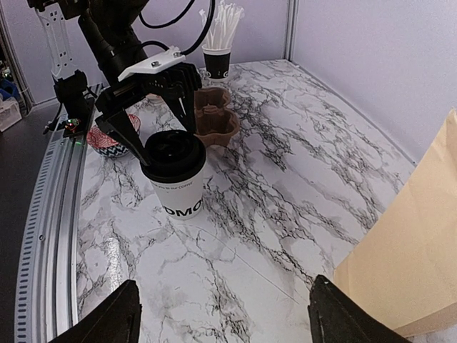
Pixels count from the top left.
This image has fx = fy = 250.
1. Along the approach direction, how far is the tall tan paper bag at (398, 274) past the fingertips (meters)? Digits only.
0.038
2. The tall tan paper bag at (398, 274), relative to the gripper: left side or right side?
right
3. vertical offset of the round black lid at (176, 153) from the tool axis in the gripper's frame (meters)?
0.027 down
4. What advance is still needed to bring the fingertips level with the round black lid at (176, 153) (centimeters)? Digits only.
22.2
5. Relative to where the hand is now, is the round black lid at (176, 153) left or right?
left
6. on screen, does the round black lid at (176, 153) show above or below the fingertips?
above
